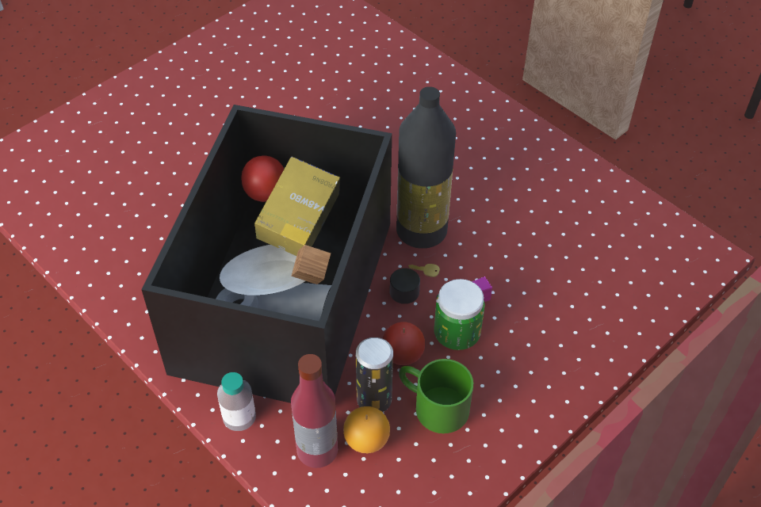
Q: How far is the can at [374, 373] located from the bottle at [314, 415]? In feet, please. Number only.
A: 0.4
Q: How far is the surface at [274, 245] located from the surface at [223, 404]? In feet, please. Number only.
A: 0.9
Q: How far is the surface at [311, 115] located from the surface at [462, 325]? In feet, please. Number only.
A: 1.9
Q: How far is the surface at [482, 301] located from the surface at [145, 390]? In feet, please. Number only.
A: 4.0
Q: Give me the depth of the surface at [462, 325]. In feet, please. Number only.
A: 5.1
Q: Distance of the can at [374, 373] from the lens? In feet, please. Number only.
A: 4.7
